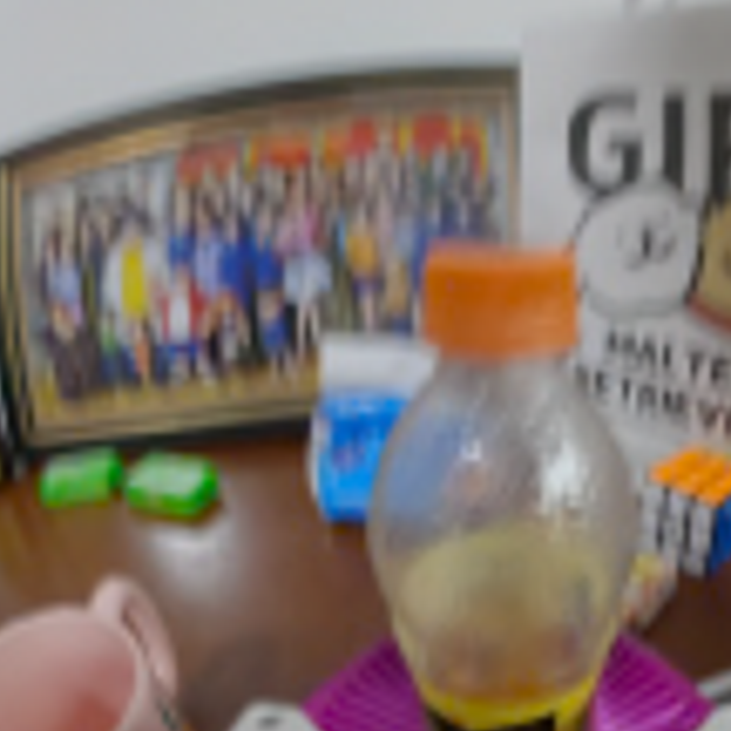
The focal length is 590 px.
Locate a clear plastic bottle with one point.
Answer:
[504,558]

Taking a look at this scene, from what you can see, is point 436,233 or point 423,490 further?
point 436,233

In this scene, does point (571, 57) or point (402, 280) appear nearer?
point (571, 57)

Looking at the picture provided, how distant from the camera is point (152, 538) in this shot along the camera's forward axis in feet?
1.425

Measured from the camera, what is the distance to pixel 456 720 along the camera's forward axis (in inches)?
4.24

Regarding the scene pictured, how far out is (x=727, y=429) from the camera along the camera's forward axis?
32.3 centimetres

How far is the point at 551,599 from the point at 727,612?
0.258 metres

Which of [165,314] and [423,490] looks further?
[165,314]

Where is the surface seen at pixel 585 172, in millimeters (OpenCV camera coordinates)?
(149, -139, 383)

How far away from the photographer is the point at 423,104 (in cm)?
54.1

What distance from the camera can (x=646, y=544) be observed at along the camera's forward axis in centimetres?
32.0

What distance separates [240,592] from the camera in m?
0.358

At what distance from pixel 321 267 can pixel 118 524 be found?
11.75 inches

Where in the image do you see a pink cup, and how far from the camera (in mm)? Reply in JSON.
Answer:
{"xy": [57, 700], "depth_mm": 196}

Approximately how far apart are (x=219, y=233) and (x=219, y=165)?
6.8cm

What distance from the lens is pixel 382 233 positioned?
558 millimetres

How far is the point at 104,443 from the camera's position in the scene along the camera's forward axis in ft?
1.902

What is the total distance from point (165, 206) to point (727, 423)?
1.741 ft

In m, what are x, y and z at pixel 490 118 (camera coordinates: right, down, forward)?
(0.113, -0.247, 0.543)
